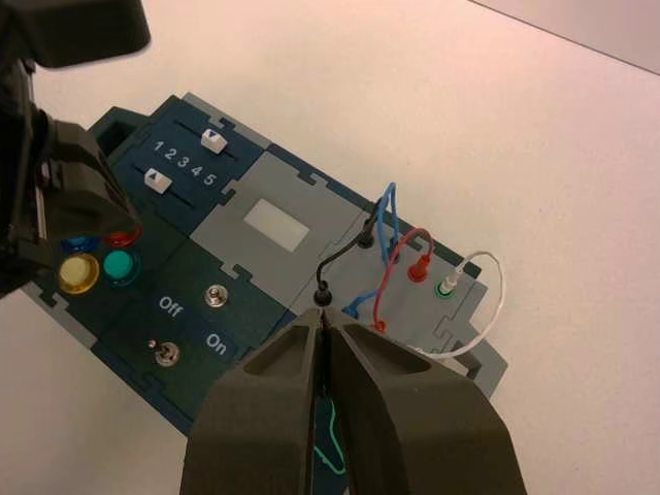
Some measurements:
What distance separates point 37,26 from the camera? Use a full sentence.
The distance from the camera to point 37,26 comes out to 149 millimeters.
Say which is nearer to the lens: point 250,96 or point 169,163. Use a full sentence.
Measured from the camera, the closer of point 250,96 and point 169,163 is point 169,163.
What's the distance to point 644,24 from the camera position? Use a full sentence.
The distance from the camera to point 644,24 comes out to 491 millimeters.
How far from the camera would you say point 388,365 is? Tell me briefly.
Point 388,365 appears at a camera distance of 95 millimeters.
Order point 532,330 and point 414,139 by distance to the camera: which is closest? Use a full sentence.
The nearer to the camera, of point 532,330 and point 414,139, is point 532,330.
